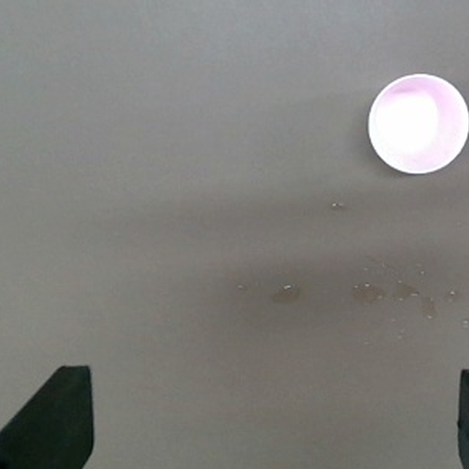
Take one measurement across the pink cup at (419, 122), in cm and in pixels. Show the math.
Real size: about 8.7 cm
Endpoints: (419, 74), (419, 174)
Size in pixels = 174 - 74 = 100 px
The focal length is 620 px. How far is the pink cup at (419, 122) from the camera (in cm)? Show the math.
Depth = focal length * real size / size in pixels = 620 * 8.7 / 100 = 53.9 cm
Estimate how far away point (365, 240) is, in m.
0.569
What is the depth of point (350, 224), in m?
0.568
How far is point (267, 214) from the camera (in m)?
0.567
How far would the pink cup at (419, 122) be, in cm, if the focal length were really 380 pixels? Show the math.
Depth = focal length * real size / size in pixels = 380 * 8.7 / 100 = 33.1 cm
